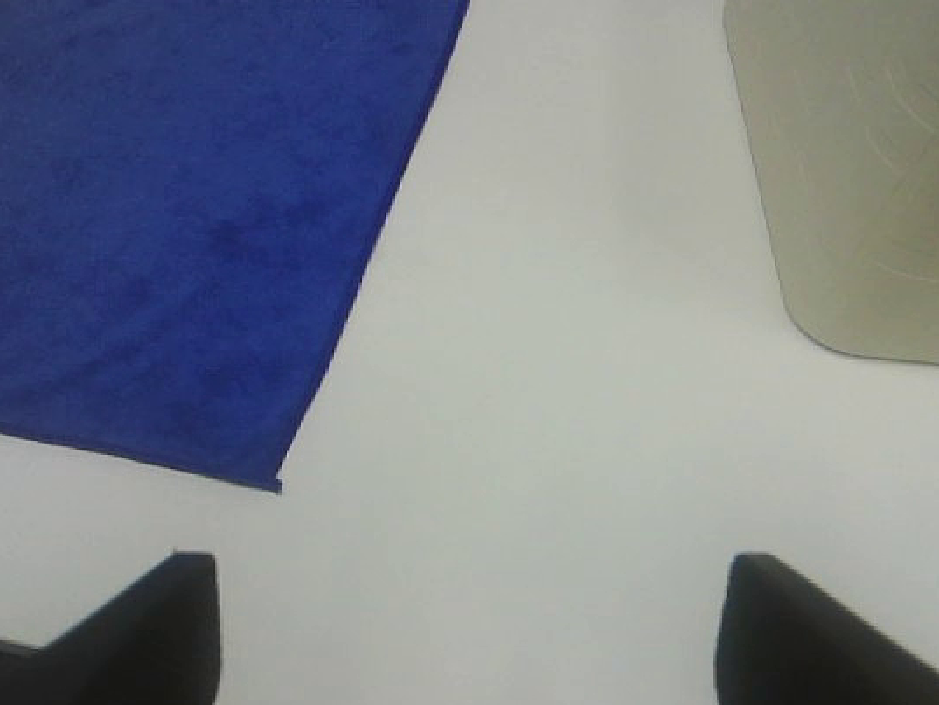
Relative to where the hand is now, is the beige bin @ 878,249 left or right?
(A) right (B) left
A
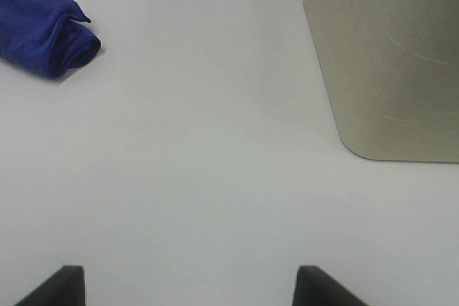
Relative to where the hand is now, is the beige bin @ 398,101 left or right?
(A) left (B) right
B
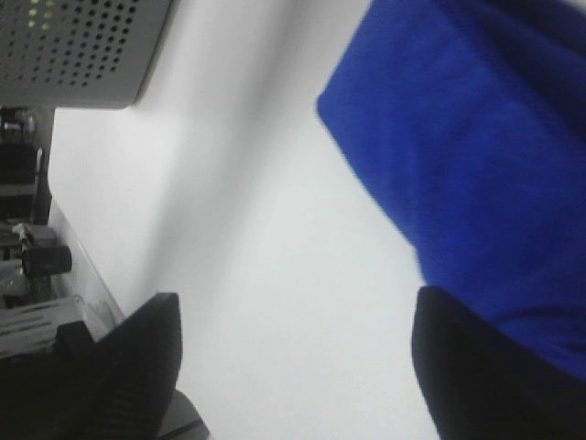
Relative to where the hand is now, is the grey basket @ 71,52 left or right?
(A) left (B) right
A
